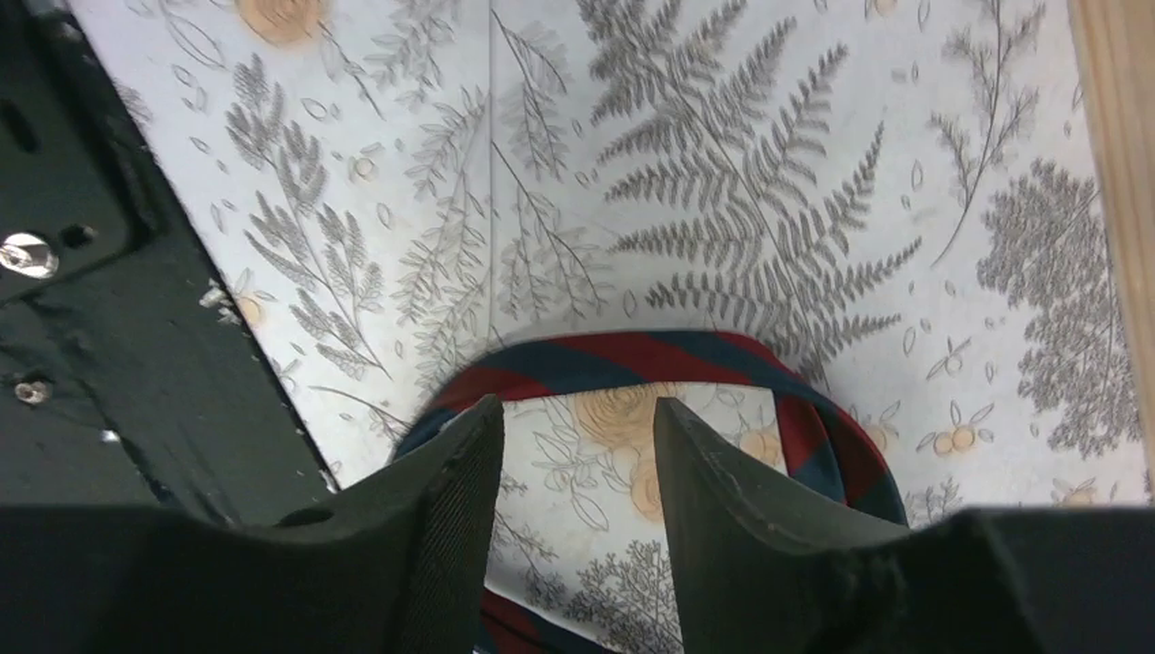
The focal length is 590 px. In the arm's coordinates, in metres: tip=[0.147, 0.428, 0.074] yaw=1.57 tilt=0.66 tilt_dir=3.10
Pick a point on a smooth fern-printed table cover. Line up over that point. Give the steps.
Smooth fern-printed table cover: at (478, 176)
Going straight down, the gripper lands at: (577, 348)
Error right in the image ≈ -0.032 m
Error up in the image ≈ 0.060 m
Image right, in the arm's axes = (cos(yaw), sin(yaw)) = (cos(1.57), sin(1.57)) = (0.001, 1.000)
Image up, in the arm's axes = (-sin(yaw), cos(yaw)) = (-1.000, 0.001)
Move = error right · image right + error up · image up = -0.032 · (0.001, 1.000) + 0.060 · (-1.000, 0.001) = (-0.060, -0.032) m
New position = tip + move = (0.147, 0.428) + (-0.060, -0.032) = (0.087, 0.396) m
Length of the move = √((-0.060)² + (-0.032)²) = 0.068 m
Lined up before moving (within 0.02 m)? 0.068 ≥ 0.02, so no
